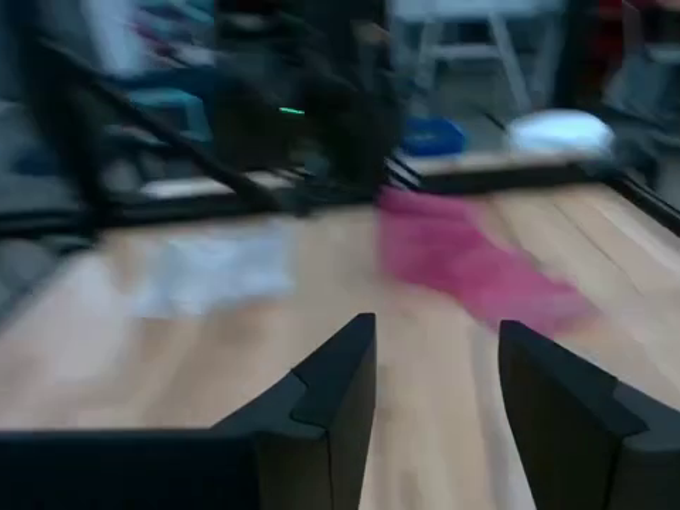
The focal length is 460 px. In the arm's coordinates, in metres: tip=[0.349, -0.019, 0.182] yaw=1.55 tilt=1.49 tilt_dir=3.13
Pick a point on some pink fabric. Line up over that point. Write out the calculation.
Pink fabric: pixel (441, 255)
Spot straight below the gripper: below the image
Error right in the image ≈ 0.022 m
Error up in the image ≈ 0.346 m
Image right, in the arm's axes = (cos(yaw), sin(yaw)) = (cos(1.55), sin(1.55)) = (0.021, 1.000)
Image up, in the arm's axes = (-sin(yaw), cos(yaw)) = (-1.000, 0.021)
Move = error right × image right + error up × image up = 0.022 × (0.021, 1.000) + 0.346 × (-1.000, 0.021) = (-0.346, 0.029) m
New position = tip + move = (0.349, -0.019) + (-0.346, 0.029) = (0.003, 0.010) m
Length of the move = √((-0.346)² + 0.029²) = 0.347 m
Already lined up (within 0.02 m)? 0.347 ≥ 0.02, so no
